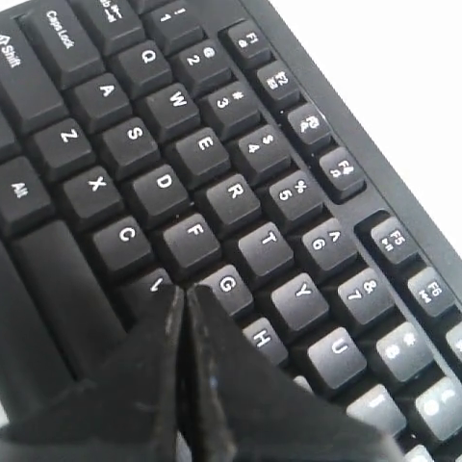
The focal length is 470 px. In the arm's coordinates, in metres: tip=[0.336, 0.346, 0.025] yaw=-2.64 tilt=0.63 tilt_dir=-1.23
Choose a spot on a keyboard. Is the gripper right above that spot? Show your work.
Keyboard: pixel (161, 183)
Where the gripper would land: (173, 344)
Gap right in the picture ~ -0.004 m
Gap up in the picture ~ 0.050 m
Picture right, in the arm's axes = (cos(yaw), sin(yaw)) = (cos(-2.64), sin(-2.64)) = (-0.877, -0.481)
Picture up, in the arm's axes = (-sin(yaw), cos(yaw)) = (0.481, -0.877)
Move = gap right * picture right + gap up * picture up = -0.004 * (-0.877, -0.481) + 0.050 * (0.481, -0.877) = (0.028, -0.042) m
New position = tip + move = (0.336, 0.346) + (0.028, -0.042) = (0.364, 0.304) m
Length of the move = sqrt(0.028**2 + (-0.042)**2) = 0.050 m
Lined up (within 0.02 m)? 0.050 >= 0.02, so no
